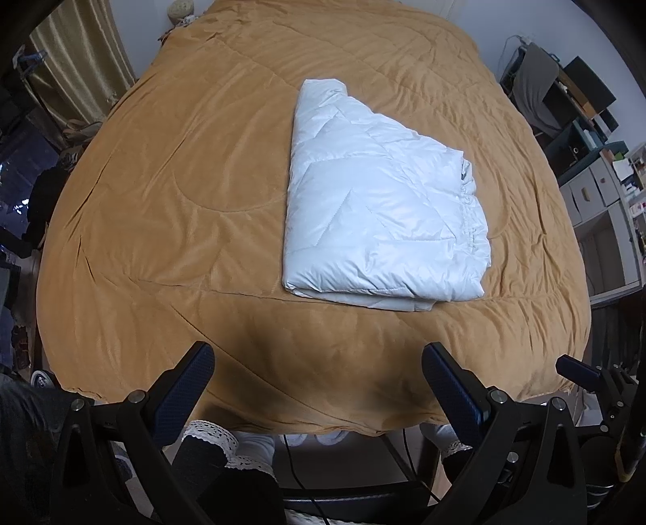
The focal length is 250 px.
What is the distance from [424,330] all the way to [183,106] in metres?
0.771

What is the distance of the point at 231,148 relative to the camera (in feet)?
1.531

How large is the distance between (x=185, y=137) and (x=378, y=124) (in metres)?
0.429

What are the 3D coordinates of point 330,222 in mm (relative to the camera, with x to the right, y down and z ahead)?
(17, -66, 330)

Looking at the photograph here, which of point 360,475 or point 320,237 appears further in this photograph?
point 360,475

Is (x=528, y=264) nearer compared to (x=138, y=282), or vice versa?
(x=138, y=282)

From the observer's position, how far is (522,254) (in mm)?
480

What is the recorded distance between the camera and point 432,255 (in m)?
0.318

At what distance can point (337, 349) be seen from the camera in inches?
14.55

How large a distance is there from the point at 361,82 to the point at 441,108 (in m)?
0.264

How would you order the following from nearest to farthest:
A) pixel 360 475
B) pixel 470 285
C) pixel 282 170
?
pixel 470 285 → pixel 282 170 → pixel 360 475

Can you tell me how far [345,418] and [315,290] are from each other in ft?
0.704

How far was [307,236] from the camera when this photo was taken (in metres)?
0.337

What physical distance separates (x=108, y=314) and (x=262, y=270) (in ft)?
1.027

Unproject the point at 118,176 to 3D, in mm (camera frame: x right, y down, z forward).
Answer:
(-469, -223, 415)

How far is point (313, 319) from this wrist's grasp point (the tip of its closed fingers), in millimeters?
257

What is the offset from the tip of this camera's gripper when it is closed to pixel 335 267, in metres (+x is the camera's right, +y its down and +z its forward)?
(0.023, -0.039, 0.189)

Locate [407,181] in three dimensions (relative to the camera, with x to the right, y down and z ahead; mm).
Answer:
(137, -136, 346)

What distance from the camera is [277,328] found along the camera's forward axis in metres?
0.371

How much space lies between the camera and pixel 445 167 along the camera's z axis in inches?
14.28

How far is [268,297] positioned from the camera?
15.29 inches

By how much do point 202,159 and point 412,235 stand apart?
438 millimetres

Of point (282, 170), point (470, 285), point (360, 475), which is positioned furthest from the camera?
point (360, 475)

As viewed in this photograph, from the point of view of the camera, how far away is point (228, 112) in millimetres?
497

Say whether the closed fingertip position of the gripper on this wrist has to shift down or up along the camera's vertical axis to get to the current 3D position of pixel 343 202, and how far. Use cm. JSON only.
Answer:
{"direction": "up", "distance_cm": 12.8}

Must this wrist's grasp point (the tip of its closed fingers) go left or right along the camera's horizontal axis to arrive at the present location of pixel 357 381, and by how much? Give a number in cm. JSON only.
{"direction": "right", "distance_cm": 6.2}
